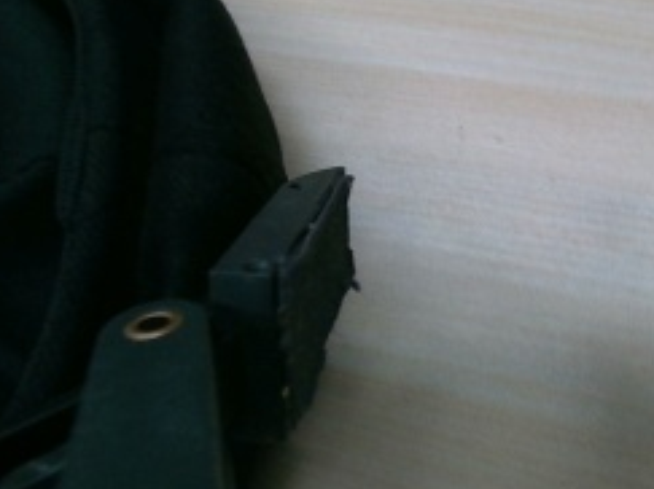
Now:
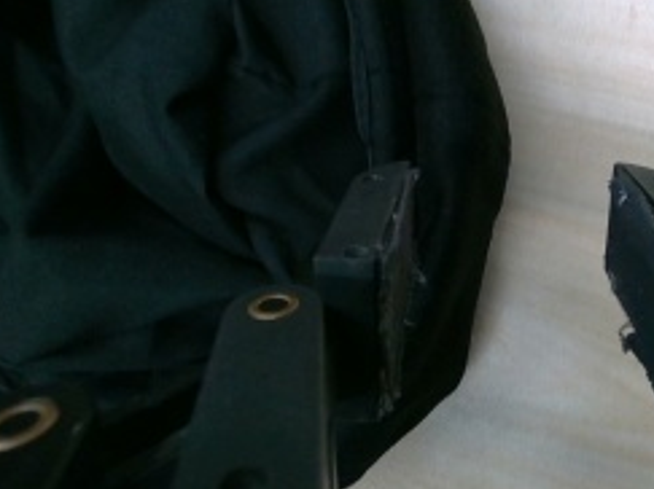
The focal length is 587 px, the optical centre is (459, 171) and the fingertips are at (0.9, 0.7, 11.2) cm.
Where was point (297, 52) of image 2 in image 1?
[12, 142]
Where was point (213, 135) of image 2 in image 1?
out of view
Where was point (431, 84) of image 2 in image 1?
[174, 137]
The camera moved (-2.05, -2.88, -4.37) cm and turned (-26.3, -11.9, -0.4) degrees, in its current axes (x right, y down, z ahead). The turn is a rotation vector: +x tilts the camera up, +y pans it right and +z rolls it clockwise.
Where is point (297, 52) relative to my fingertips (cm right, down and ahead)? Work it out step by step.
Same point in image 1: (12, 142)
Lens distortion: small
With the camera's turn undone = (12, 142) rotated by (26.3, 11.9, 0.4) degrees = (139, -135)
Disparity in y = -135 - 52 = -187 px
Pixels from centre = -135 - 171 = -306 px
Depth = (focal length * move down - pixels from centre * move ahead) / disparity = (587 * (-2.88) - (-306) * (-4.37)) / (-187) = (-1690.56 - 1337.22) / (-187) = -3027.78 / (-187) = 16.2 cm
Right of the camera = (x - centre x) * depth / focal length = (297 - 459) * 16.2 / 587 = -4.5 cm
Down from the camera = (y - centre y) * depth / focal length = (52 - 171) * 16.2 / 587 = -3.3 cm
From the fingertips = (right, down, depth) - fingertips = (-4.5, -3.3, 16.2) - (0.9, 0.7, 11.2) = (-5.4, -4.0, 5.0) cm
Between the fingers? no
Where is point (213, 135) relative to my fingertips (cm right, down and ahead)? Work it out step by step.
Same point in image 1: out of view, so can't triangulate
Estimated depth ≈ 14.6 cm
Right of the camera = (x - centre x) * depth / focal length = (213 - 459) * 14.6 / 587 = -6.1 cm
Down from the camera = (y - centre y) * depth / focal length = (135 - 171) * 14.6 / 587 = -0.9 cm
From the fingertips = (right, down, depth) - fingertips = (-6.1, -0.9, 14.6) - (0.9, 0.7, 11.2) = (-7.0, -1.6, 3.4) cm
Between the fingers? no
